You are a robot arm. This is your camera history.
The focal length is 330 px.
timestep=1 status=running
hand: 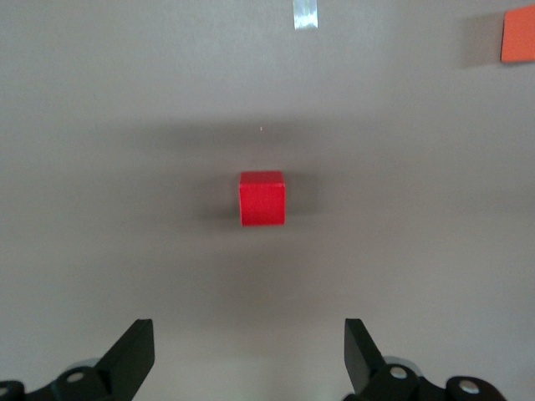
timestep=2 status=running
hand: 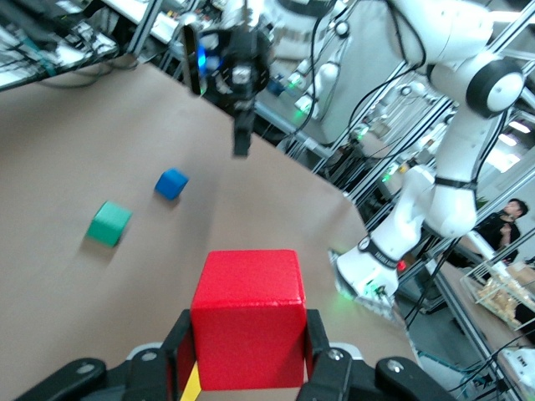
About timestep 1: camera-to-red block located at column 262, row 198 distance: 343 mm
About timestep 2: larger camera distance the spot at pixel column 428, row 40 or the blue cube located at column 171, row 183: The blue cube located at column 171, row 183
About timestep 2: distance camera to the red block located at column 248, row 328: 137 mm
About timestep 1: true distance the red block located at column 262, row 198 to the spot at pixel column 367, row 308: 252 mm
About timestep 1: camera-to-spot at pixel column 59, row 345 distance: 457 mm
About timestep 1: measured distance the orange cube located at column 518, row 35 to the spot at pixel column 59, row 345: 677 mm
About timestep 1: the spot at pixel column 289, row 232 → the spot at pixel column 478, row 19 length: 310 mm
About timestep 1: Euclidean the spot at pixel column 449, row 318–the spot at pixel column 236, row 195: 374 mm
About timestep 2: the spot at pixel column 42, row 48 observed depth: 918 mm
